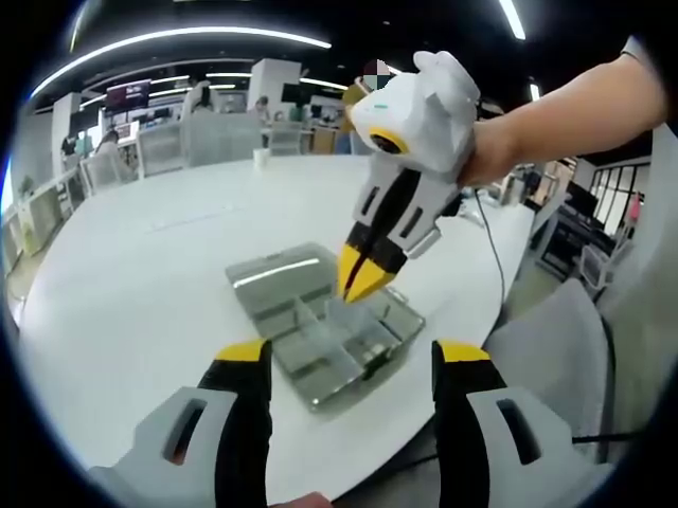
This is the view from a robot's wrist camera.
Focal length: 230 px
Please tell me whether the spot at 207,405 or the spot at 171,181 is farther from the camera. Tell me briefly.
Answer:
It would be the spot at 171,181.
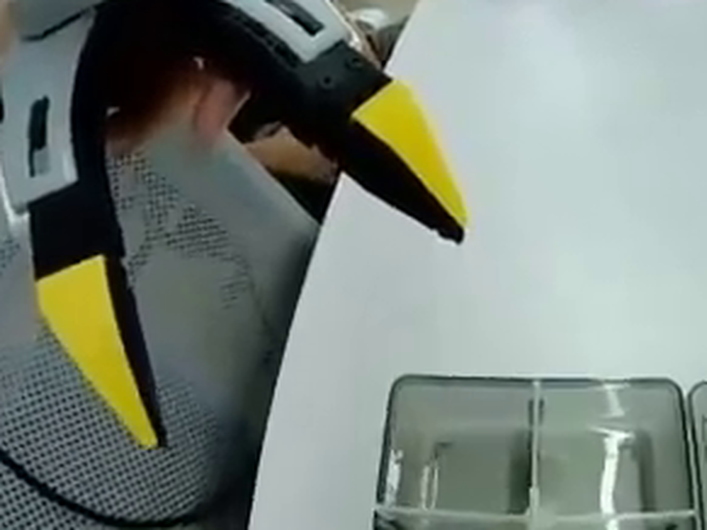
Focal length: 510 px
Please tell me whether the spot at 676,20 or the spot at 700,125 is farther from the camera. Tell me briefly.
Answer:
It would be the spot at 676,20.
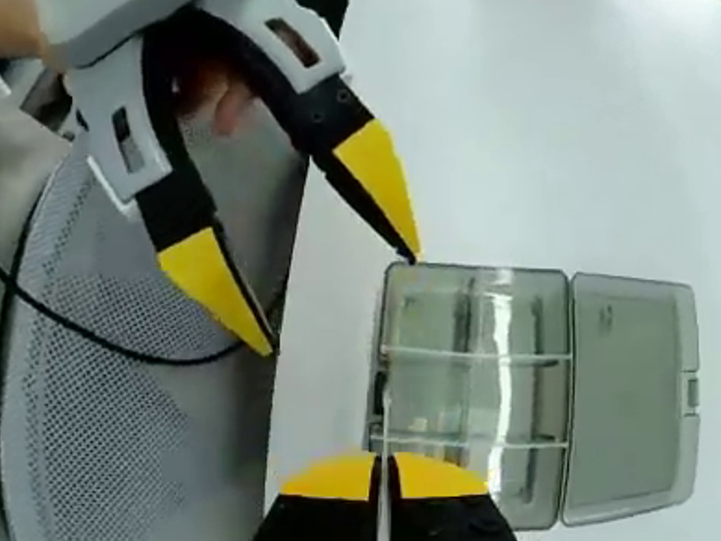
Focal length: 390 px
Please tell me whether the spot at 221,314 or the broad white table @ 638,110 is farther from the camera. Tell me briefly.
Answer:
It would be the broad white table @ 638,110.
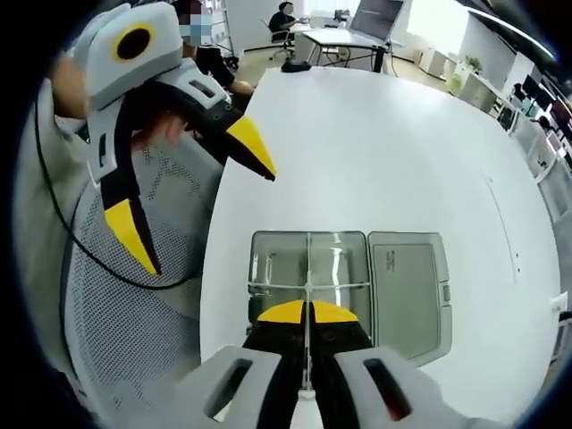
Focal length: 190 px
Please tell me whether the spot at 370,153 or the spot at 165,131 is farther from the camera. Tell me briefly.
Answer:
It would be the spot at 370,153.
